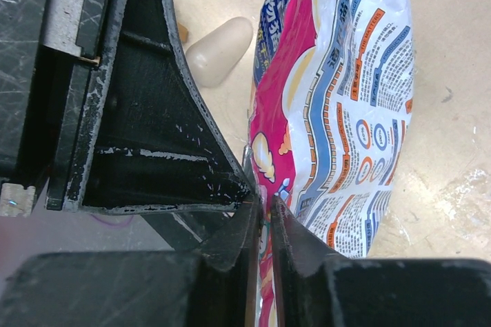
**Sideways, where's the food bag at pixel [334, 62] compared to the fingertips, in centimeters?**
4.2 centimeters right

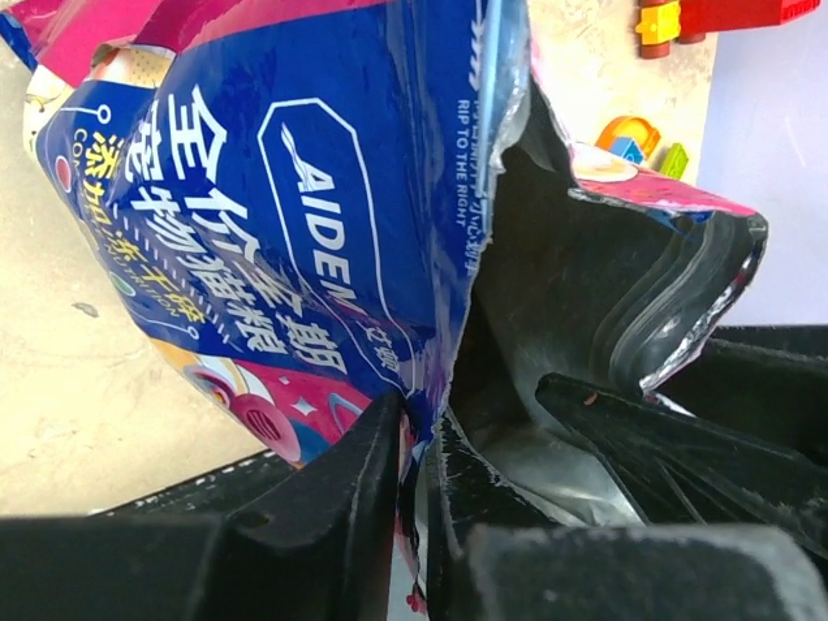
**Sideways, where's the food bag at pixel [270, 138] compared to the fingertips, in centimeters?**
2.8 centimeters left

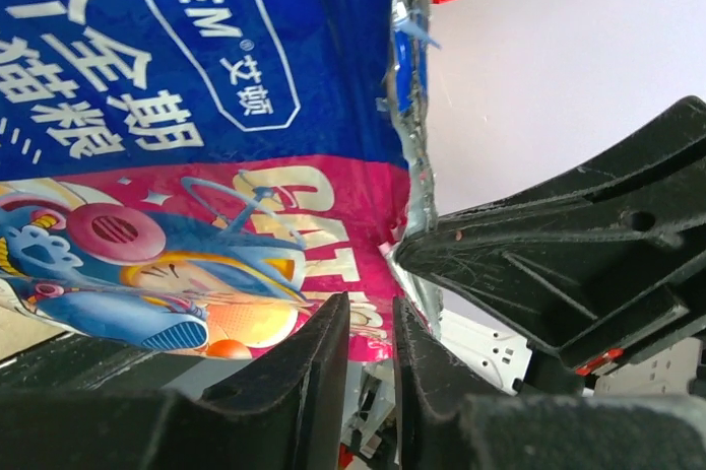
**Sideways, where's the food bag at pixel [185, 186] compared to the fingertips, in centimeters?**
6.2 centimeters left

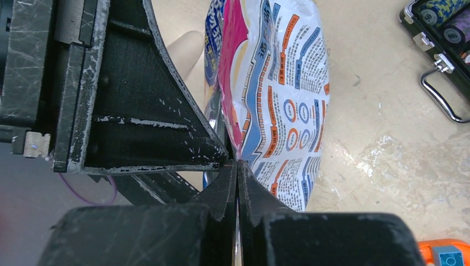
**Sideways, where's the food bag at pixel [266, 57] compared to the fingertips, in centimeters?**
2.4 centimeters right

